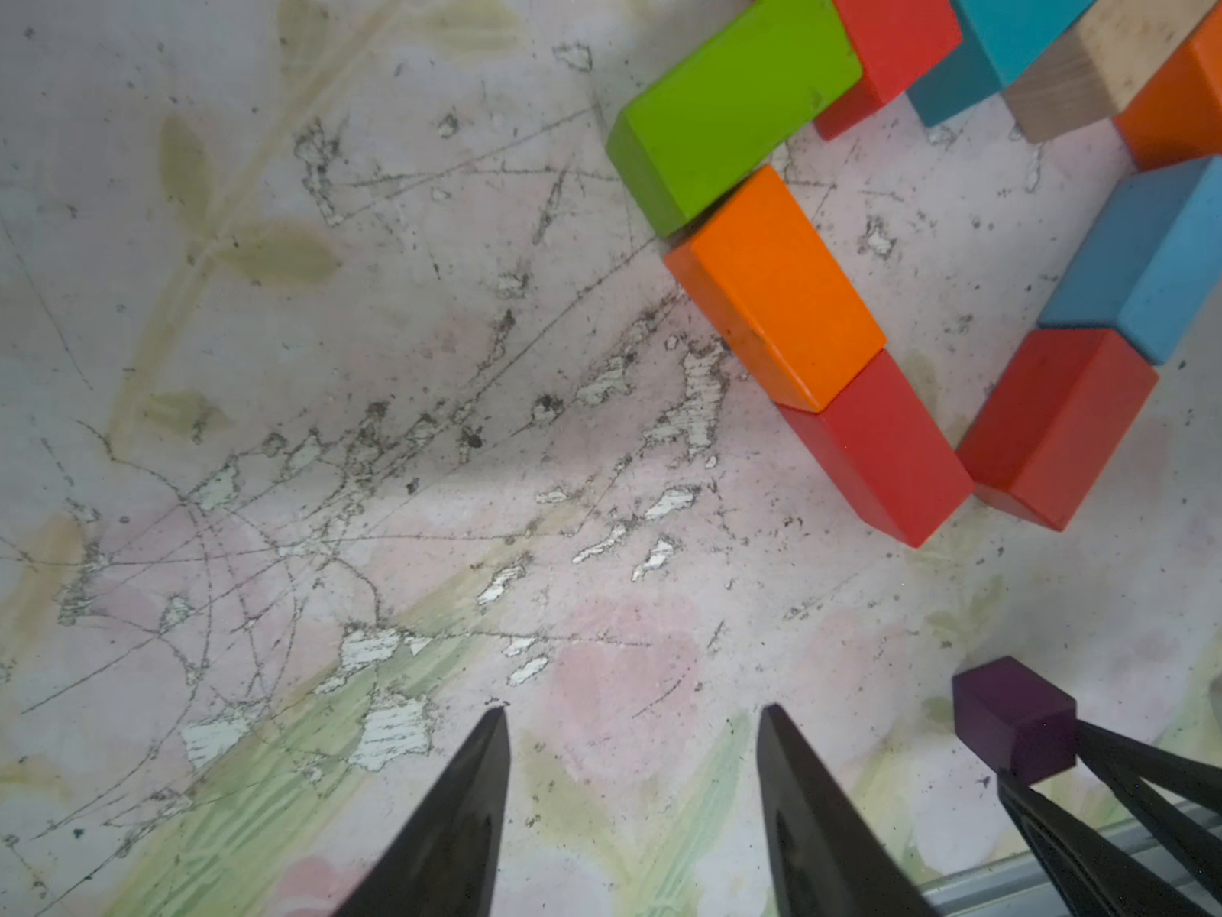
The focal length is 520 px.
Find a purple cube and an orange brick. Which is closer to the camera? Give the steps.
Purple cube: at (1013, 711), depth ≈ 19.6 cm
Orange brick: at (759, 272), depth ≈ 14.0 cm
Compare the depths: 14.0 < 19.6
Closer: orange brick
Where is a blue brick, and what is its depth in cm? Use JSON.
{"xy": [1146, 269], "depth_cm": 16.7}
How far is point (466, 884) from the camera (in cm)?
7.4
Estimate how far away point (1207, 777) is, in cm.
16.3
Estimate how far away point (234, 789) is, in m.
0.166
